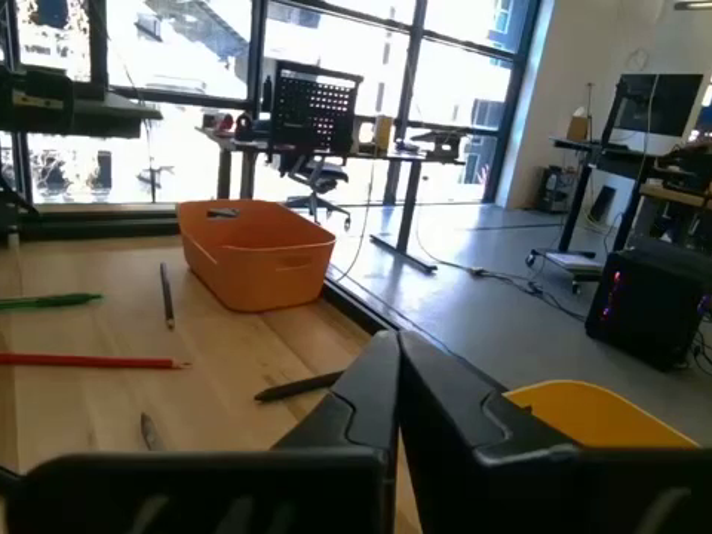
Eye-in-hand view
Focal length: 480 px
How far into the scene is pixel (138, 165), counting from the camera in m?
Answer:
About 3.31 m.
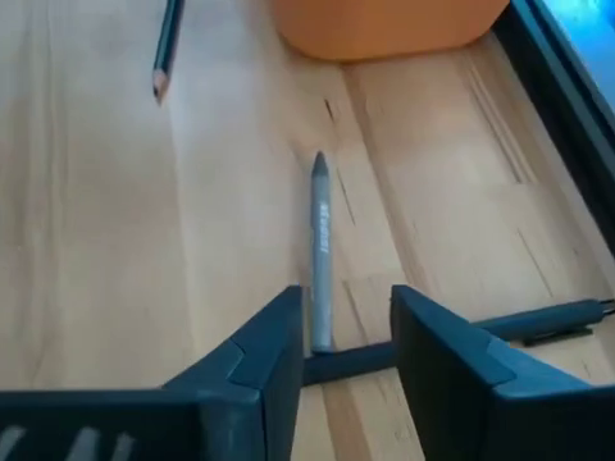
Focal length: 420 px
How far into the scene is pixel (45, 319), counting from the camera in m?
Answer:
About 0.16 m.
